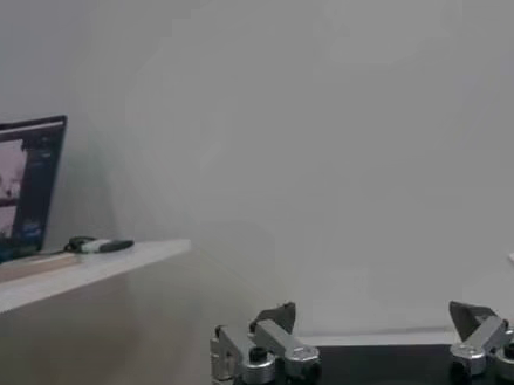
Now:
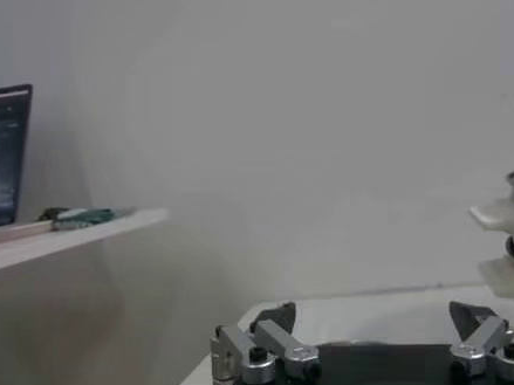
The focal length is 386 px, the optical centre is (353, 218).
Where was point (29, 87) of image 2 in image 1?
[64, 118]
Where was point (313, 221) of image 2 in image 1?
[336, 254]
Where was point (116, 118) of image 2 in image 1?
[144, 148]
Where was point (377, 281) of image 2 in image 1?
[402, 318]
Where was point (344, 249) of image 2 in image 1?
[368, 284]
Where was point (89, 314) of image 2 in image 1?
[109, 342]
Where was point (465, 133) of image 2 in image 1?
[496, 167]
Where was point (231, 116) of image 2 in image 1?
[256, 147]
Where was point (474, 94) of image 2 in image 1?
[506, 126]
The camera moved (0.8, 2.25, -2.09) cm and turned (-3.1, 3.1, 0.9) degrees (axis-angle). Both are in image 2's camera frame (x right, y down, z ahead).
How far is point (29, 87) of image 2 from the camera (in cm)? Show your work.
Same point in image 1: (64, 118)
Lens distortion: small
Corrected for the turn = (64, 118) rotated by (3.1, -3.1, -0.9) degrees = (23, 95)
Parallax in y = 95 - 87 = 8 px, too small to triangulate
Depth by eye ≈ 66.5 cm
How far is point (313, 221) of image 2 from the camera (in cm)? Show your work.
Same point in image 1: (336, 254)
Lens distortion: small
Corrected for the turn = (336, 254) rotated by (3.1, -3.1, -0.9) degrees = (316, 234)
Parallax in y = 234 - 221 = 13 px
Pixels from centre = 234 - 218 = 16 px
Depth = (focal length · move down - pixels from centre · move ahead) / parallax = (386 · 2.25 - 16 · (-2.09)) / 13 = (868.5 - (-33.44)) / 13 = 901.94 / 13 = 69.4 cm
